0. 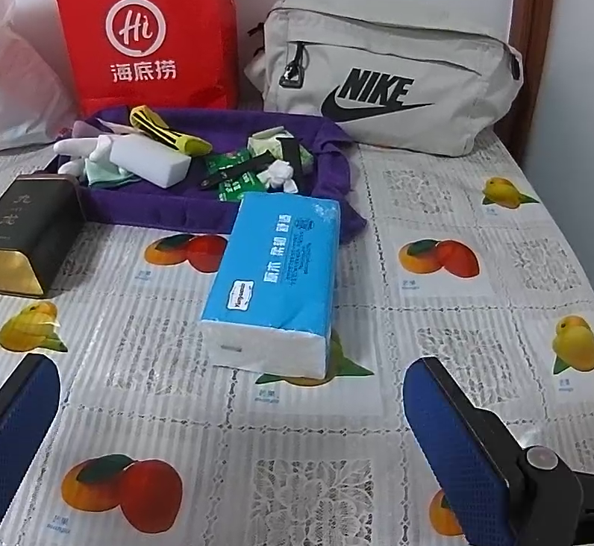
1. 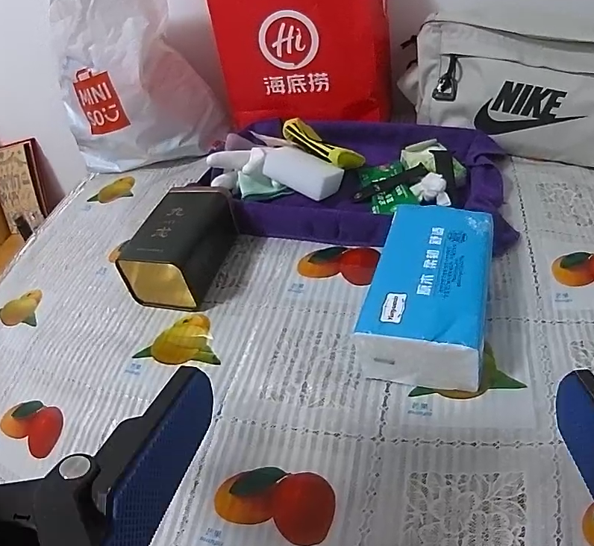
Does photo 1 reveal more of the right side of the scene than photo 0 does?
no
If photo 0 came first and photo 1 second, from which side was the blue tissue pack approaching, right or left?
left
